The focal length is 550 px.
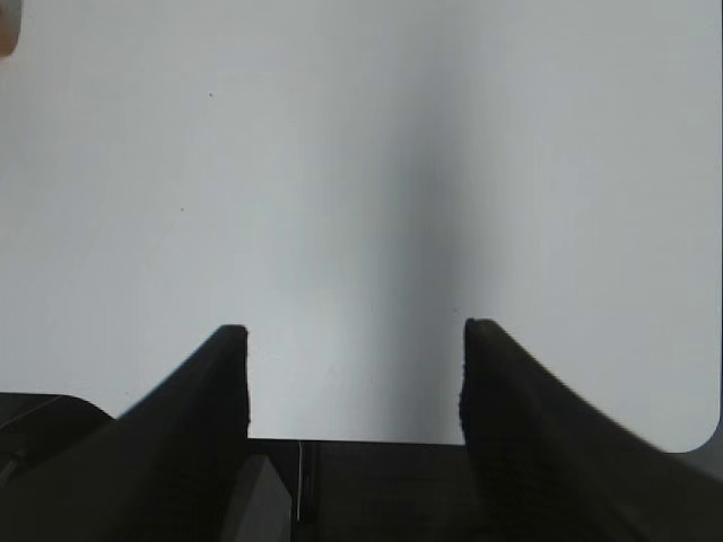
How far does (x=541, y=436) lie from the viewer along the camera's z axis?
0.255 ft

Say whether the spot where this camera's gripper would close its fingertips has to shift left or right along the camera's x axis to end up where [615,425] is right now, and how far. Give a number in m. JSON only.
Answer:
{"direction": "right", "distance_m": 0.038}

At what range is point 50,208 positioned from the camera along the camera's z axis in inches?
14.29

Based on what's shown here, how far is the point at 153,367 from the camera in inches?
14.33

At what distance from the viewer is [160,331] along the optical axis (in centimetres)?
36.4

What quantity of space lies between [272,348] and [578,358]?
20.5 centimetres

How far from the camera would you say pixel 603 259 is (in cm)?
37.5

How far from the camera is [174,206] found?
14.38 inches

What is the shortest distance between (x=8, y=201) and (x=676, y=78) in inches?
17.70

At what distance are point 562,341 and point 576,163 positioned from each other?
12.0 centimetres

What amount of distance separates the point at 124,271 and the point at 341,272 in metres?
0.141

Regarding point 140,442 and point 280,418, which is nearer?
point 140,442

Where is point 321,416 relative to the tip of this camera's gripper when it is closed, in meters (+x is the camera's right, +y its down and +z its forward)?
(-0.027, 0.085, 0.247)

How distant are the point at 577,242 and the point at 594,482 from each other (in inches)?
13.04

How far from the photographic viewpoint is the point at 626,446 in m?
0.074

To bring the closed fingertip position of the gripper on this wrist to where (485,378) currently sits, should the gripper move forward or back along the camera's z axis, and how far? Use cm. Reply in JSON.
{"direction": "back", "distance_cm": 1.8}

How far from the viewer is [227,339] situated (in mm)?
107

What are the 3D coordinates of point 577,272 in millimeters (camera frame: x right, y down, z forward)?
(143, 15, 374)

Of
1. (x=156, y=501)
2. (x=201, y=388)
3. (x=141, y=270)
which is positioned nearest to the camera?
(x=156, y=501)

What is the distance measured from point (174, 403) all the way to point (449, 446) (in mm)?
340

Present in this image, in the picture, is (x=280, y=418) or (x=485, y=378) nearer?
(x=485, y=378)

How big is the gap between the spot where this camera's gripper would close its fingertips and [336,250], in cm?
24.9

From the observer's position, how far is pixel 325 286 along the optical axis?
368 millimetres

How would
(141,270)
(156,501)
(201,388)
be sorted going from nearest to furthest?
(156,501) < (201,388) < (141,270)

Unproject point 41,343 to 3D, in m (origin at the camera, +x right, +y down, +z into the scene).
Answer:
(-0.209, 0.061, 0.362)

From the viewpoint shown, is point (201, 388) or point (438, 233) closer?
point (201, 388)

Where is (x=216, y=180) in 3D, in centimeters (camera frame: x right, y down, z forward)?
(-9.8, -4.6, 36.6)
